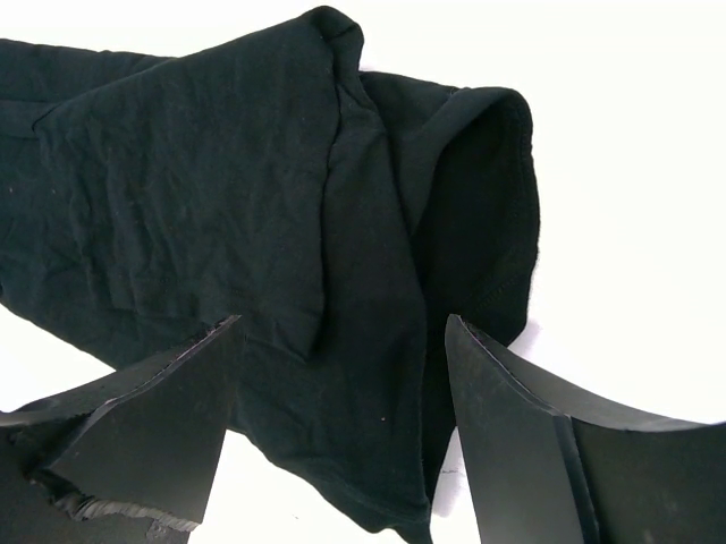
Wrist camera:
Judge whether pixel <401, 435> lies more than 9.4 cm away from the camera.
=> Yes.
